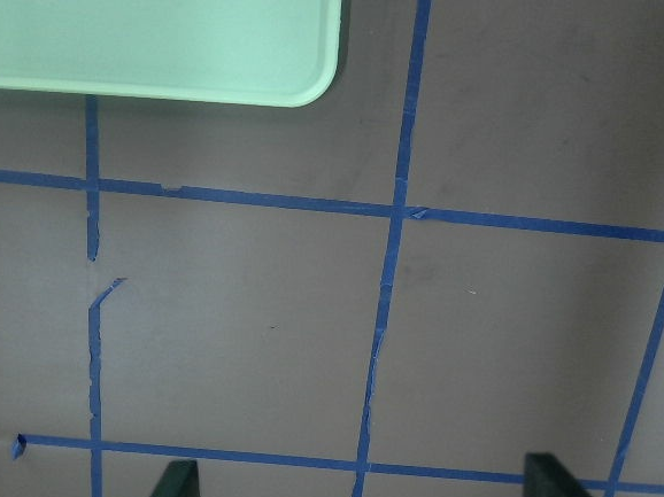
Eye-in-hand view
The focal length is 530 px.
If we only count the gripper's forward direction, how far is the mint-green tray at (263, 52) from the fingertips? -> approx. 256mm
Which way is the mint-green tray from the gripper, left or right? -> left
Teleop question: on the wrist feed, do I drive up or down to aim at the mint-green tray? -> up
